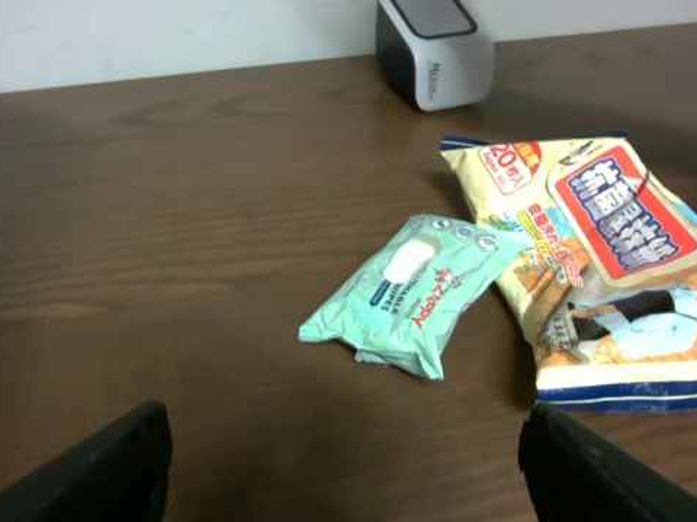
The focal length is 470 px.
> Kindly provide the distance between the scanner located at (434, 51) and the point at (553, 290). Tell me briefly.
10.8 in or so.
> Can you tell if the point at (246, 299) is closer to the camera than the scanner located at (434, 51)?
yes
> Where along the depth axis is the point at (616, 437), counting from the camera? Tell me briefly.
About 8.9 in from the camera.
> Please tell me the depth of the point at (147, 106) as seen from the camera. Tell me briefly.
The camera is 18.4 in from the point at (147, 106).
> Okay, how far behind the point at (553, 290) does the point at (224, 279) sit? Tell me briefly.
My estimate is 1.6 in.
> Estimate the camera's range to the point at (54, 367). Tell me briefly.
I'd estimate 9.8 in.
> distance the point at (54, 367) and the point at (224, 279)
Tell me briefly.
I'd say 4.1 in.
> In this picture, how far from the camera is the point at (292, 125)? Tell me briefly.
Its depth is about 17.5 in.
